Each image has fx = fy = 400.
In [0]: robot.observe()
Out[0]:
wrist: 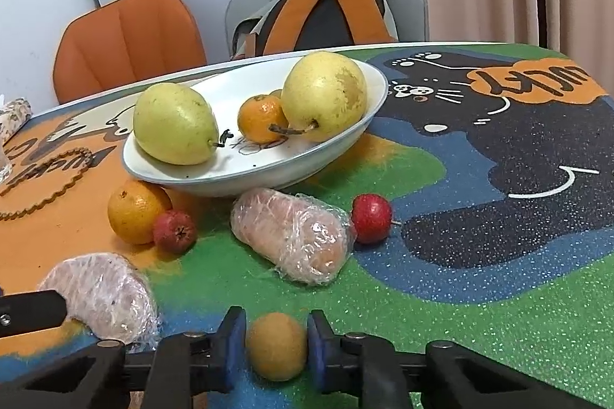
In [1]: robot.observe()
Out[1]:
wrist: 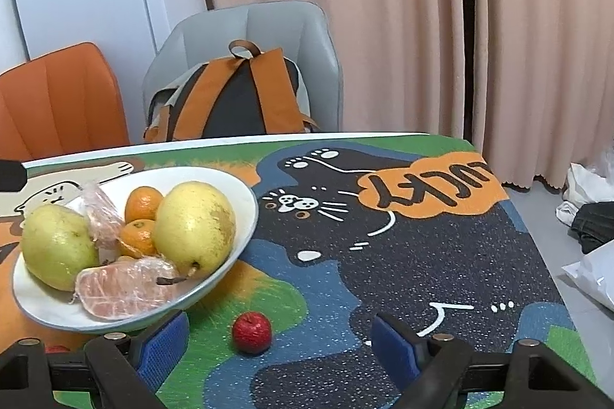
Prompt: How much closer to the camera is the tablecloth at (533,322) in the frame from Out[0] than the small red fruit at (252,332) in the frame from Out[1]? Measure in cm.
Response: 8.3 centimetres

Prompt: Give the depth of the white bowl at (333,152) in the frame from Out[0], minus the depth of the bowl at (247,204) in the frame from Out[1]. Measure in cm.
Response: -7.2 centimetres

